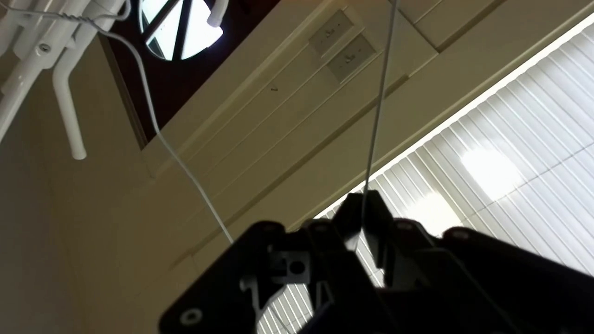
Give me the longest visible dimension of the bright light seen at [492, 170]. (in centimeters)
10.1 centimeters.
